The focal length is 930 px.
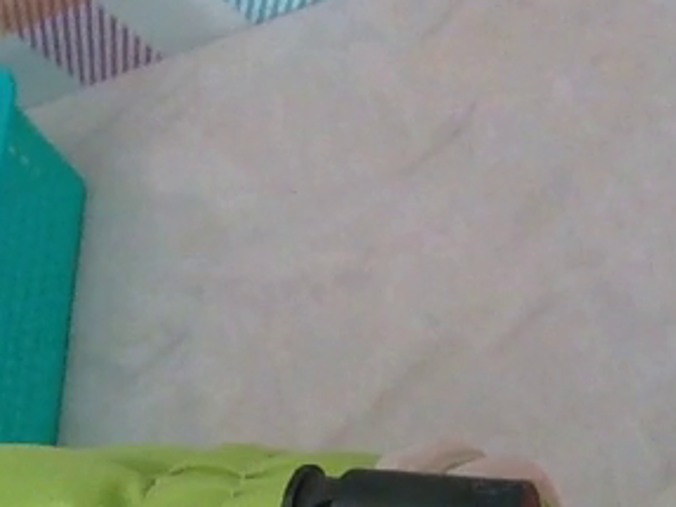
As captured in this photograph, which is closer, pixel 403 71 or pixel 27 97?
pixel 403 71

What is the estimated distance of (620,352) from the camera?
454 mm

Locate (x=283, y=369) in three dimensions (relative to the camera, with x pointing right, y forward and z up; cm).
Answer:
(-3.3, 56.9, -7.2)

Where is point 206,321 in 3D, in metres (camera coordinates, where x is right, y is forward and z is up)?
(-0.088, 0.621, -0.047)

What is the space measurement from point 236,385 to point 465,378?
6.33 inches

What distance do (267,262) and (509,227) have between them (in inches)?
6.67

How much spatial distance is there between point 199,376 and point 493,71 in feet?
0.87

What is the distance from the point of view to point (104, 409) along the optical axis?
0.64m

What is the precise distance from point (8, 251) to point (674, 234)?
0.43 m

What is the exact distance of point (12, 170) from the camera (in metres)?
0.65

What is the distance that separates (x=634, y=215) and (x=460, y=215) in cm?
10.2

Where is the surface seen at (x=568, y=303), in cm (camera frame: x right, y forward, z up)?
(12.0, 48.0, -2.6)

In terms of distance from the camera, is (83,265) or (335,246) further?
(83,265)

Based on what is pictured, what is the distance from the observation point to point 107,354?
0.66m

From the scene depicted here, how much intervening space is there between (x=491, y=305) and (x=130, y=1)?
14.38 inches

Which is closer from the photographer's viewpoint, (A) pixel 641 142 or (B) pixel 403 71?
(A) pixel 641 142

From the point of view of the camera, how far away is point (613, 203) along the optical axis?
1.598 feet

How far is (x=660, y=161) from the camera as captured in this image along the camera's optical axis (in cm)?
48.2

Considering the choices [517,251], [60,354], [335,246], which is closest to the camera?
[517,251]

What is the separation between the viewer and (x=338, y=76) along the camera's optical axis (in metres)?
0.64

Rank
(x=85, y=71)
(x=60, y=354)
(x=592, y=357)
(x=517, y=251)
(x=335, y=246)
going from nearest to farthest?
(x=592, y=357) → (x=517, y=251) → (x=335, y=246) → (x=60, y=354) → (x=85, y=71)

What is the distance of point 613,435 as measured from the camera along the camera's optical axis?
0.44m

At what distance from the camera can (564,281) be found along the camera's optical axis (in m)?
0.49
